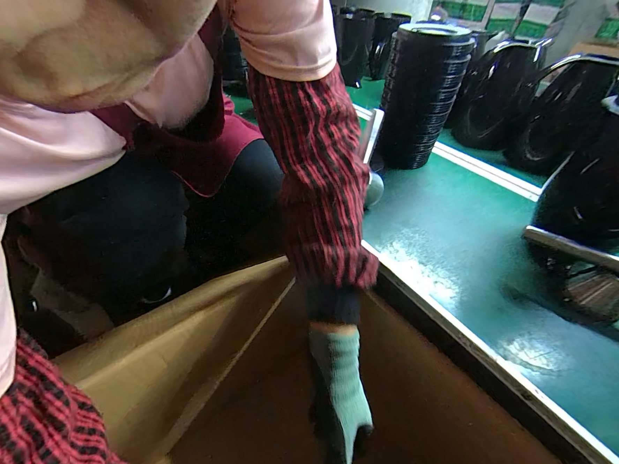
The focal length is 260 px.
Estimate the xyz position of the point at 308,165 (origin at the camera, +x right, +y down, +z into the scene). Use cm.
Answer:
(-0.1, -7.0, 27.5)

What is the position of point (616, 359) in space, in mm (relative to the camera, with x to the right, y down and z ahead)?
(327, 135, 280)

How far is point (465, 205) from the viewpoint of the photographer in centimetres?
45.2

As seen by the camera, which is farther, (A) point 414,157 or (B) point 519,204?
(A) point 414,157

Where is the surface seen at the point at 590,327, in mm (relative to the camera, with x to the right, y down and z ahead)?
(313, 107, 293)

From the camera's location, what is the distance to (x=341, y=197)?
0.941ft

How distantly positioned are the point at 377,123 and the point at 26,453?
481mm

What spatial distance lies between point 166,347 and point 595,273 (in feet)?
1.64

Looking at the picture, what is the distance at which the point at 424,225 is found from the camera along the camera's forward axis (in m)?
0.41

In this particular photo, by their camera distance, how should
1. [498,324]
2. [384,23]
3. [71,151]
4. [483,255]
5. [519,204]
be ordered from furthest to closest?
[384,23] > [519,204] > [483,255] > [498,324] > [71,151]

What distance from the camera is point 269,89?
249 mm

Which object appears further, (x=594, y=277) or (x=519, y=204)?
(x=519, y=204)

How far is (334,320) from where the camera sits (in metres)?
0.28

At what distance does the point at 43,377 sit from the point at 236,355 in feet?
0.79

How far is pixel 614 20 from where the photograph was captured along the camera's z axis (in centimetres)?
158.1

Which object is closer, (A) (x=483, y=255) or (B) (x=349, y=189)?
(B) (x=349, y=189)

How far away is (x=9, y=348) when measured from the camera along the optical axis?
19.0cm

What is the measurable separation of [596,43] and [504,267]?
2280 millimetres

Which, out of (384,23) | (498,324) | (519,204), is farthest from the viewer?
(384,23)

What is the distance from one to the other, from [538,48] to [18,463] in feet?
2.89

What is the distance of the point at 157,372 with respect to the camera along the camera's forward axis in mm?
316

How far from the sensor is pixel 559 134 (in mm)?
497

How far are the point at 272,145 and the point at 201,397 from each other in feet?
1.36
